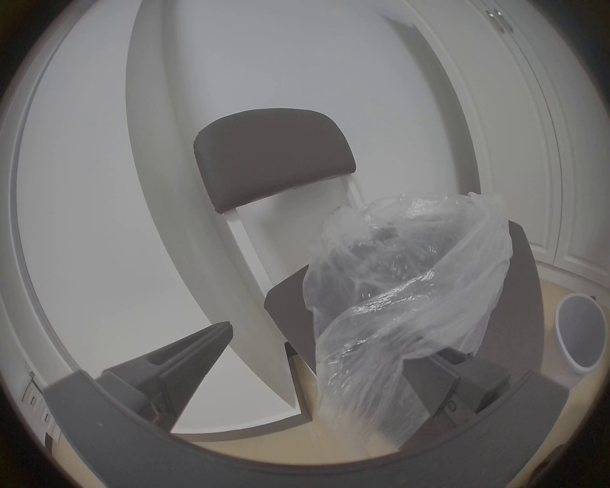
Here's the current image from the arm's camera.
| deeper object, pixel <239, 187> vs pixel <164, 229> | pixel <239, 187> |
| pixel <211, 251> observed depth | 13.9 in |
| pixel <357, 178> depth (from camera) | 21.5 in |
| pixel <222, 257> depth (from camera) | 16.3 in |
